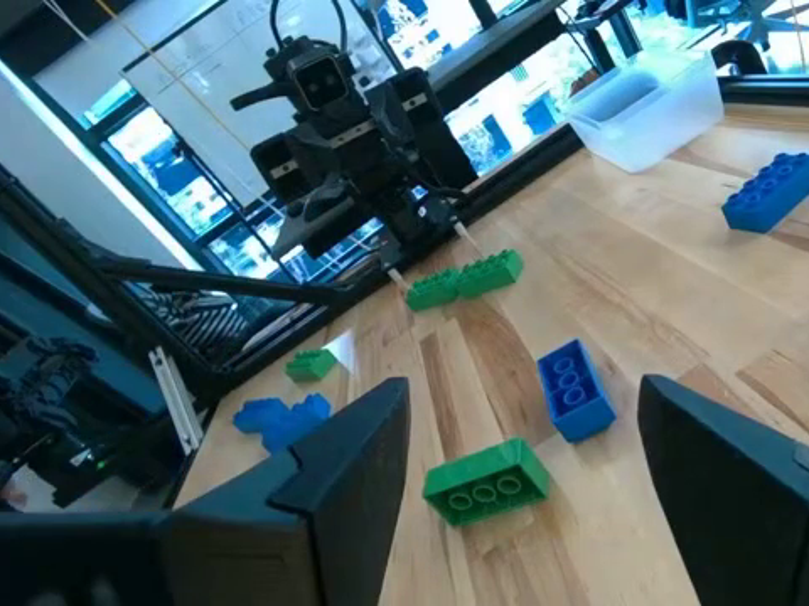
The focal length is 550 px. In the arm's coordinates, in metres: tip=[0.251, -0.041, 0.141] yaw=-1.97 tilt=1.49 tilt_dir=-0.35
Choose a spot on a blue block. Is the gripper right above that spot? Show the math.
Blue block: at (572, 388)
Going straight down, the gripper lands: below the picture
Error right in the picture ≈ -0.027 m
Error up in the picture ≈ 0.179 m
Picture right, in the arm's axes = (cos(yaw), sin(yaw)) = (cos(-1.97), sin(-1.97)) = (-0.389, -0.921)
Picture up, in the arm's axes = (-sin(yaw), cos(yaw)) = (0.921, -0.389)
Move = error right × picture right + error up × picture up = -0.027 × (-0.389, -0.921) + 0.179 × (0.921, -0.389) = (0.175, -0.045) m
Target = tip + move = (0.251, -0.041) + (0.175, -0.045) = (0.426, -0.086) m
Distance to move = √(0.175² + (-0.045)²) = 0.181 m
Lined up (within 0.02 m)? 0.181 ≥ 0.02, so no
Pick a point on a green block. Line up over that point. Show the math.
Green block: at (486, 477)
Going straight down, the gripper lands: below the picture
Error right in the picture ≈ -0.085 m
Error up in the picture ≈ 0.135 m
Picture right, in the arm's axes = (cos(yaw), sin(yaw)) = (cos(-1.97), sin(-1.97)) = (-0.389, -0.921)
Picture up, in the arm's axes = (-sin(yaw), cos(yaw)) = (0.921, -0.389)
Move = error right × picture right + error up × picture up = -0.085 × (-0.389, -0.921) + 0.135 × (0.921, -0.389) = (0.157, 0.026) m
Target = tip + move = (0.251, -0.041) + (0.157, 0.026) = (0.408, -0.015) m
Distance to move = √(0.157² + 0.026²) = 0.159 m
Already lined up (within 0.02 m)? 0.159 ≥ 0.02, so no
